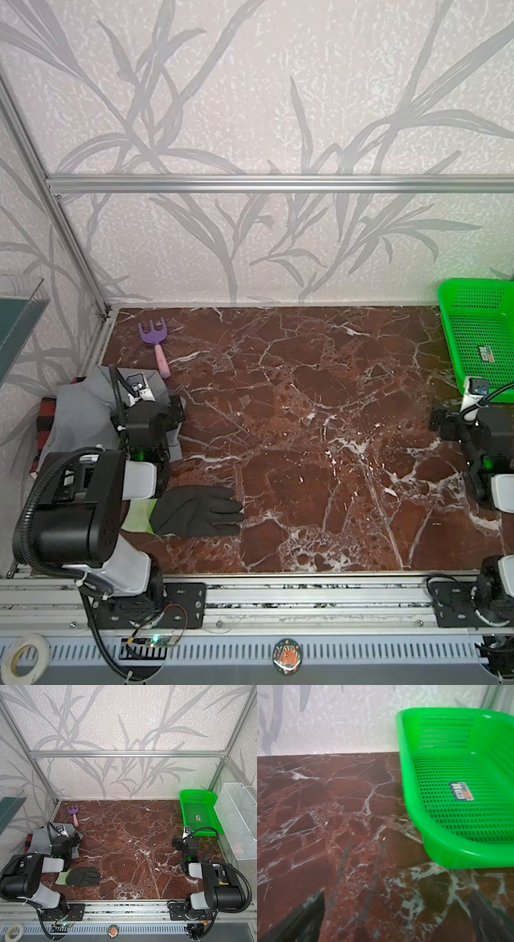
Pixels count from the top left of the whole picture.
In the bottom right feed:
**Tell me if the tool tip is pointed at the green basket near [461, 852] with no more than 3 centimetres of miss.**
no

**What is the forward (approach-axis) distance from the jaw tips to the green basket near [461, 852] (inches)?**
0.8

